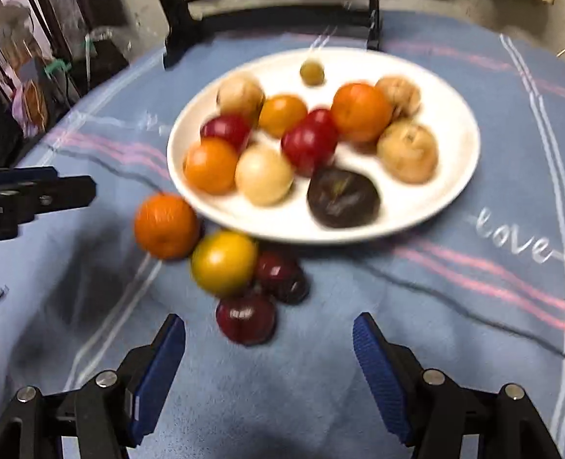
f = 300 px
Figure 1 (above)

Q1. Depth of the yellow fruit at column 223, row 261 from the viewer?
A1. 162 mm

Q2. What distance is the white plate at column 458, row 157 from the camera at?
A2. 186 mm

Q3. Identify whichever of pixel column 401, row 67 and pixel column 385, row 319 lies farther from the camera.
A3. pixel column 401, row 67

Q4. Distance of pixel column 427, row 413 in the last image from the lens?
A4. 59 mm

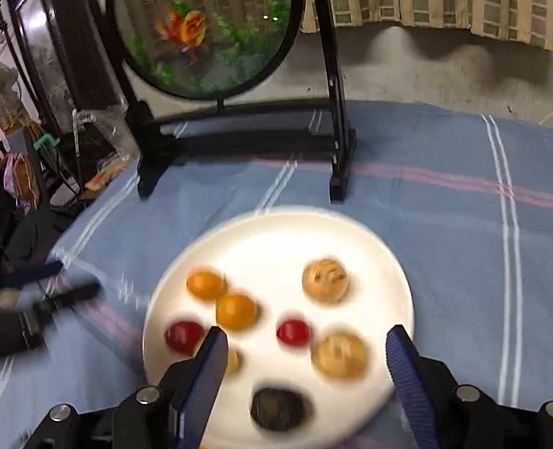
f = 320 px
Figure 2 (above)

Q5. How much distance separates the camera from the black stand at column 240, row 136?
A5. 473 mm

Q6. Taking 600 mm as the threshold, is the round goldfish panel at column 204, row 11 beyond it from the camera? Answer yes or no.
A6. no

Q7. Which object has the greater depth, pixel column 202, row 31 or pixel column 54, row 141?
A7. pixel column 54, row 141

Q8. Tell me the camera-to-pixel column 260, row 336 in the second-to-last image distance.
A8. 152 mm

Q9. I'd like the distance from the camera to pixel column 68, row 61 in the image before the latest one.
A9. 1235 mm

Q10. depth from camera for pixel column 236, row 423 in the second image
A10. 228 mm

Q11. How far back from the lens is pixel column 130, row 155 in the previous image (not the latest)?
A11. 284 mm

